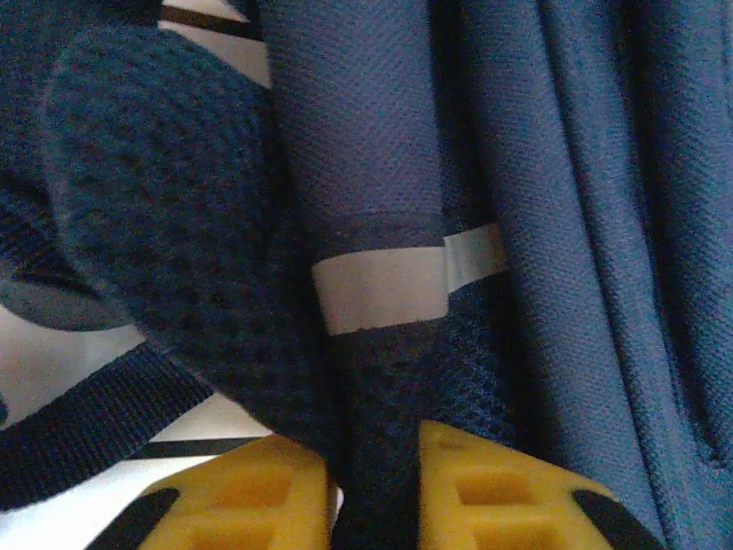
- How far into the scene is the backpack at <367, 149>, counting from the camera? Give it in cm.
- Around 7.1 centimeters.
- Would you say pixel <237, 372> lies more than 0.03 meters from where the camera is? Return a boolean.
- True
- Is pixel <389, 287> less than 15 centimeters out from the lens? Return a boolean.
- True
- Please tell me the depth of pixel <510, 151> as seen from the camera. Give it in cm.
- Around 9.6 centimeters.
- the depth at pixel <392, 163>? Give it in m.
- Around 0.072 meters.
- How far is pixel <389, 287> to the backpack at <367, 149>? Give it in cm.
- Around 2.2 centimeters.
